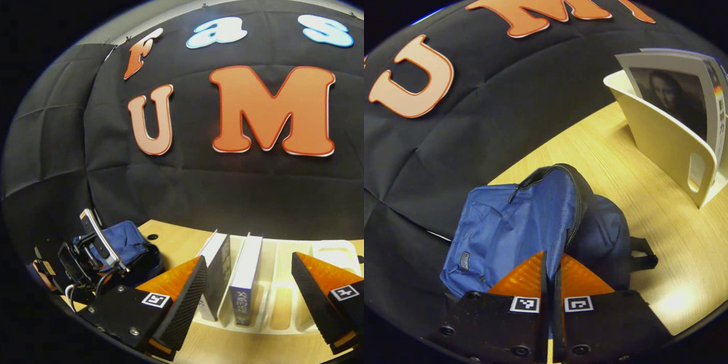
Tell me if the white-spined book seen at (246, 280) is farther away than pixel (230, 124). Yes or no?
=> No
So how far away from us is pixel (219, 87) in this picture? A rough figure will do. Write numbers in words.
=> Forty-one centimetres
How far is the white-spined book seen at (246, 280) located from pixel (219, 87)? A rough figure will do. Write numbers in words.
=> Fifty-two centimetres
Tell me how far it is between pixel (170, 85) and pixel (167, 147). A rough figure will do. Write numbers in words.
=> Twenty-six centimetres
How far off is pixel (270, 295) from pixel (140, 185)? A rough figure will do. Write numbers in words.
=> Seventy-four centimetres
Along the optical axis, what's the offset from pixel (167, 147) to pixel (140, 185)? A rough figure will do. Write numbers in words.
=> Twenty centimetres
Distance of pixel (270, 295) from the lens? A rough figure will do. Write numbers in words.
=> Thirty centimetres
